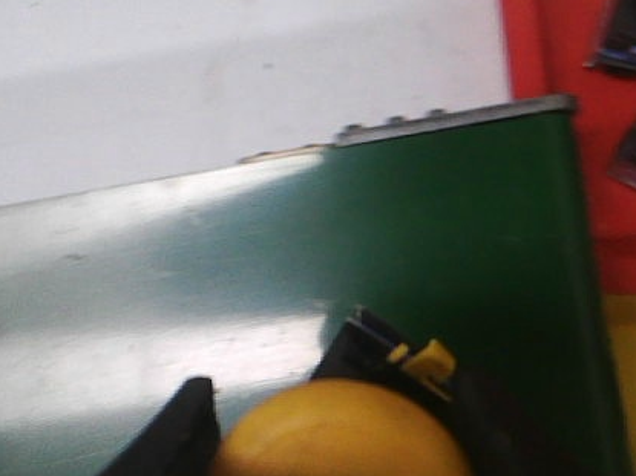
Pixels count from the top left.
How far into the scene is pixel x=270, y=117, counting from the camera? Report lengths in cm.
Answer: 32.4 cm
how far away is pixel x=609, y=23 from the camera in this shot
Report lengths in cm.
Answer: 28.2 cm
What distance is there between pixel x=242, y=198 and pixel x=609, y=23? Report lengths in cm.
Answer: 15.4 cm
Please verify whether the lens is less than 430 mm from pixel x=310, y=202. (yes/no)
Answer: Yes
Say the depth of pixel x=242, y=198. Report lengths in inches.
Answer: 9.7 in
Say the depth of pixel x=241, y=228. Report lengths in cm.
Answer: 24.6 cm
